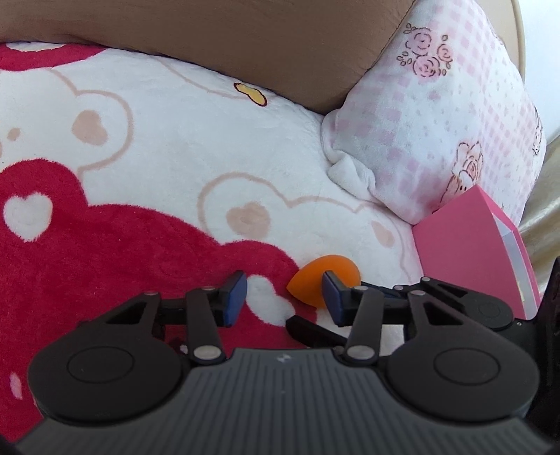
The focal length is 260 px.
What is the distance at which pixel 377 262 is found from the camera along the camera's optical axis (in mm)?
243

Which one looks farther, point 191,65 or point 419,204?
point 419,204

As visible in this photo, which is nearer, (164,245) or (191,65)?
(164,245)

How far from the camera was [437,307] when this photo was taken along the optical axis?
0.08 m

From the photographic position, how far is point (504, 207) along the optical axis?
0.40 meters

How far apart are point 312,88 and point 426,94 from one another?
0.457 feet

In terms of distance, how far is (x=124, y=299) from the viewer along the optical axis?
0.12m

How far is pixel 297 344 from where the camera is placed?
159mm

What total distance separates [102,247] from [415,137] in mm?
297

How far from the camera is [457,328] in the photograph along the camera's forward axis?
6.1 cm

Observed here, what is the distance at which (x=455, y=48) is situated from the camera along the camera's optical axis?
22.8cm

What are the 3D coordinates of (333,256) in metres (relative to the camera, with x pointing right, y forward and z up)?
(0.035, 0.178, -0.028)

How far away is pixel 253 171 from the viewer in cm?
21.0

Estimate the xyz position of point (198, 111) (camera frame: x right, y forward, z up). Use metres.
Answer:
(-0.073, 0.206, 0.091)

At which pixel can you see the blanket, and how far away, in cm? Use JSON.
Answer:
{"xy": [196, 147], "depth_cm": 19.0}

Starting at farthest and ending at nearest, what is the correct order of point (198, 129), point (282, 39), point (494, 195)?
point (494, 195), point (282, 39), point (198, 129)

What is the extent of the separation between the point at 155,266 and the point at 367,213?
0.705 ft

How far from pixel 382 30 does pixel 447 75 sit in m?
0.10
